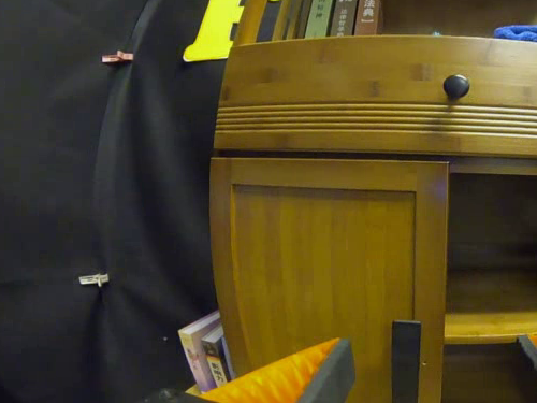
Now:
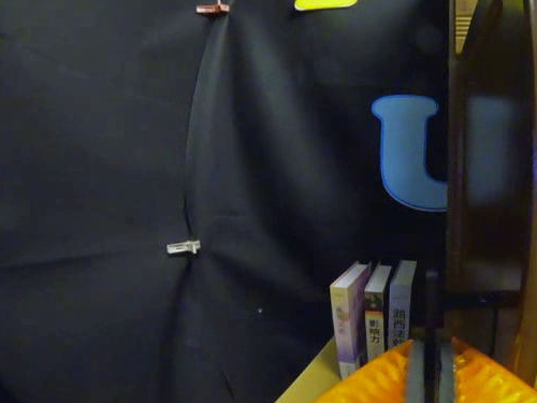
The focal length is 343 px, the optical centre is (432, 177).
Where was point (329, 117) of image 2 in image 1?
[204, 169]
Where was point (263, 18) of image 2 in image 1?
[159, 68]
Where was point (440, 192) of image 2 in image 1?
hidden
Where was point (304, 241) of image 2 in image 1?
[189, 281]
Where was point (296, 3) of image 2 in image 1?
[185, 54]
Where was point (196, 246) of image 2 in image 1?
[103, 279]
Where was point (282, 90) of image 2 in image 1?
[168, 141]
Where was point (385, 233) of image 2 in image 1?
hidden
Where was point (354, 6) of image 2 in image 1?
[233, 56]
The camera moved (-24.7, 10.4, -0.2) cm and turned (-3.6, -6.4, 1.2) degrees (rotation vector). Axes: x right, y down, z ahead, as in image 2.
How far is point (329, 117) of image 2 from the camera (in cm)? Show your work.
Same point in image 1: (204, 169)
Lens distortion: too large to triangulate
Depth ~ 80.1 cm
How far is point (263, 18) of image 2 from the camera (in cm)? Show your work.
Same point in image 1: (159, 68)
Lens distortion: too large to triangulate
Depth ~ 76.5 cm
